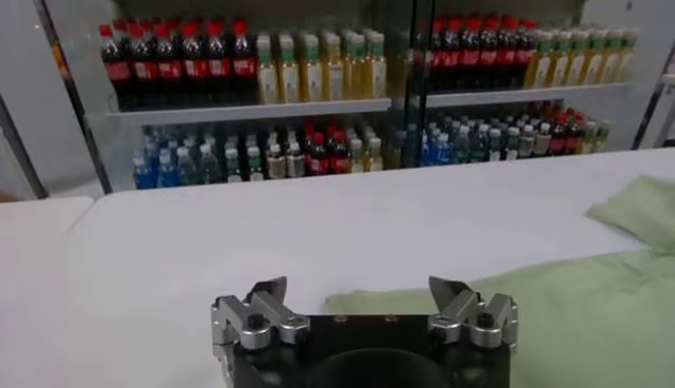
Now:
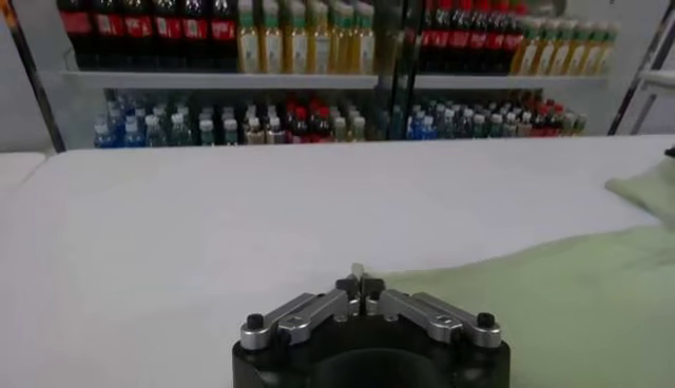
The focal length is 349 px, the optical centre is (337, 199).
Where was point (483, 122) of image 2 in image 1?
[500, 136]
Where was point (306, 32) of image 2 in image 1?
[320, 62]
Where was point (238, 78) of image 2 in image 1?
[259, 109]
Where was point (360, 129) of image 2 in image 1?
[376, 149]
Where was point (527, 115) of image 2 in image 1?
[546, 126]
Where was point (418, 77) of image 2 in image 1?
[430, 97]
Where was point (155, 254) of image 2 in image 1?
[179, 282]
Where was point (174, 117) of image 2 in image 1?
[202, 147]
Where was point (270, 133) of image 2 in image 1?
[290, 157]
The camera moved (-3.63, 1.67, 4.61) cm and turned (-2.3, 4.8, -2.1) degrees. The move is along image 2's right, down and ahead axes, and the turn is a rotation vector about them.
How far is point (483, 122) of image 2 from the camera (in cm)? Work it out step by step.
In image 1: (500, 136)
Lens distortion: small
Without the rotation = (500, 136) rotated by (2.3, -4.8, 2.1) degrees = (469, 129)
Shift in x = 469 - 483 = -14 px
Pixels from centre = 469 - 337 = 132 px
Depth = (focal length × move right - pixels from centre × move ahead) / shift = (349 × (-3.63) - 132 × 4.61) / (-14) = (-1266.87 - 608.52) / (-14) = -1875.39 / (-14) = 134.0 cm
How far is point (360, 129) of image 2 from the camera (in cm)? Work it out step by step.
In image 1: (376, 149)
Lens distortion: small
Without the rotation = (376, 149) rotated by (2.3, -4.8, 2.1) degrees = (349, 136)
Shift in x = 349 - 360 = -11 px
Pixels from centre = 349 - 337 = 12 px
Depth = (focal length × move right - pixels from centre × move ahead) / shift = (349 × (-3.63) - 12 × 4.61) / (-11) = (-1266.87 - 55.32) / (-11) = -1322.19 / (-11) = 120.2 cm
